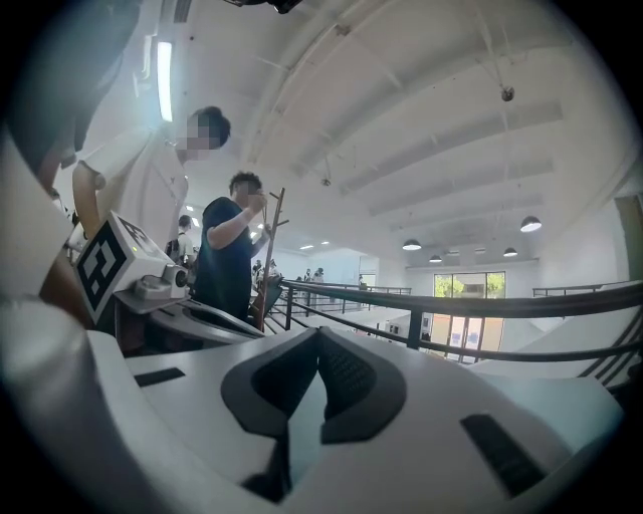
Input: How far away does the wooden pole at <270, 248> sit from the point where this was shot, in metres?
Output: 1.03
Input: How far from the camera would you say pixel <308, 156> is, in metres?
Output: 2.98
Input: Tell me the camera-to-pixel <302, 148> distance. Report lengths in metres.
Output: 2.77
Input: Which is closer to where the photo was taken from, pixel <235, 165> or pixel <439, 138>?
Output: pixel <439, 138>
